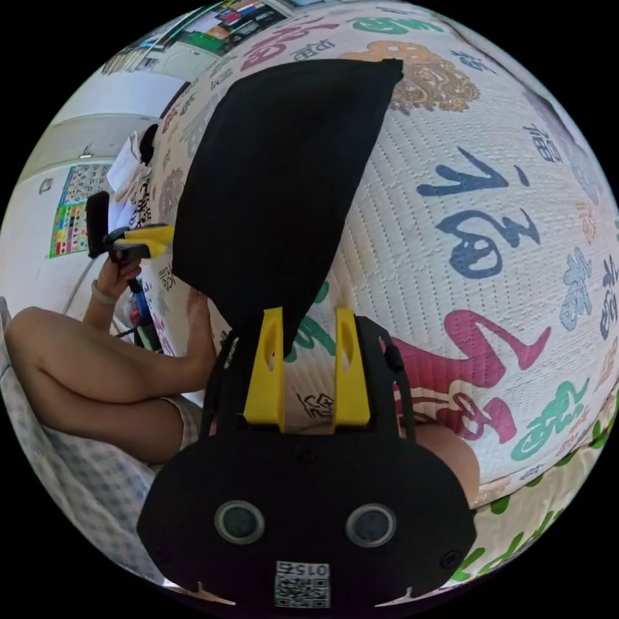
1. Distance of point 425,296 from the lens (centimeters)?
I'd say 12.7 centimeters.
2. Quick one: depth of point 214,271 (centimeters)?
I'd say 22.4 centimeters.
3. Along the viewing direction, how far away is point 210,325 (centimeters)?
The camera is 30.6 centimeters from point 210,325.
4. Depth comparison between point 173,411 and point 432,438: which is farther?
Point 173,411 is more distant.
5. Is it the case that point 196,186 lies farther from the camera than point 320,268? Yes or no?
yes
